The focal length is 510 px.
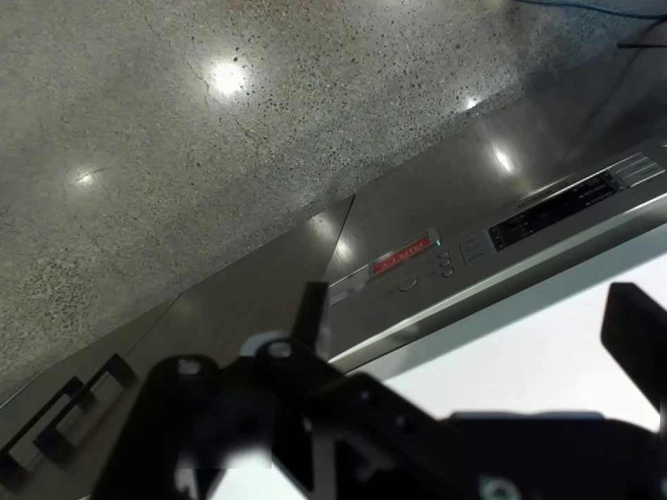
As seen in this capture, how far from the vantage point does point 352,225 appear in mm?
892

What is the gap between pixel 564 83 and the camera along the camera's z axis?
3.077 feet

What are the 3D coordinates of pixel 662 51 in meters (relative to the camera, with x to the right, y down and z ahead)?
(0.511, -0.310, 0.761)

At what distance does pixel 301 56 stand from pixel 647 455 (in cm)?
117.6

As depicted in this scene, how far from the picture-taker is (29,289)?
149.9cm

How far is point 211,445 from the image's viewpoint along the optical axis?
4.53 inches

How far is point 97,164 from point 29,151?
177 mm

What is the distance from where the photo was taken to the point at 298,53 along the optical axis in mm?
1147

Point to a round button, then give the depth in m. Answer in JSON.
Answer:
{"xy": [408, 283], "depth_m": 0.491}

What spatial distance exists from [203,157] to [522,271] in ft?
3.300

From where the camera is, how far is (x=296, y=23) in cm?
112.5

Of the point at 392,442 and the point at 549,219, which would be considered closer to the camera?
the point at 392,442

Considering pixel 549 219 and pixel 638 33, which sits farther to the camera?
pixel 638 33

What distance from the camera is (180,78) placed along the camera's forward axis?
3.975ft

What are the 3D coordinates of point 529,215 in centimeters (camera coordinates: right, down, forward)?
(18.1, -3.2, 46.0)

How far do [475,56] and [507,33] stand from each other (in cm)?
7.8

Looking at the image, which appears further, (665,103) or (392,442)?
(665,103)

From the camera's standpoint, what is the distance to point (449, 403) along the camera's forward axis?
1.382 ft
